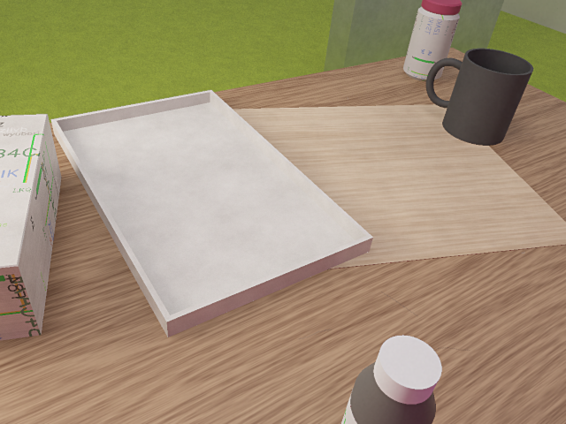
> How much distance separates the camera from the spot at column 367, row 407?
24.9 cm
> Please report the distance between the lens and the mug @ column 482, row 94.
59.1 cm
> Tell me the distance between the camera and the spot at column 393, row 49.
186.1 cm
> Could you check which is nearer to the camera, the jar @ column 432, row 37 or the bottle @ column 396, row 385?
the bottle
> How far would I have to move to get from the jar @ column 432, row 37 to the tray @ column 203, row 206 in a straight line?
45.3 cm
